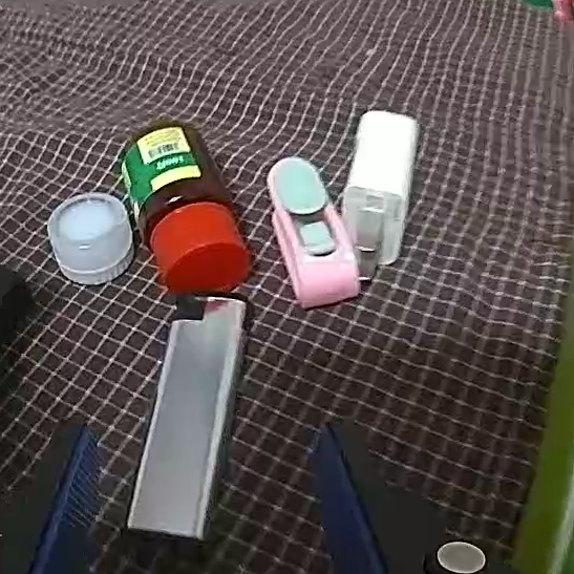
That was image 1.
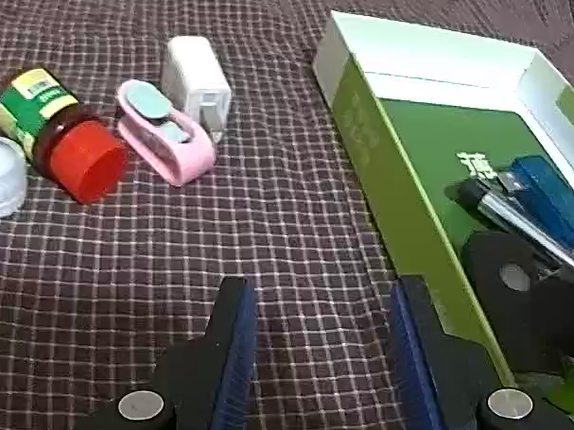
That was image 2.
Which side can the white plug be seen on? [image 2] left
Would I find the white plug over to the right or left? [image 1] right
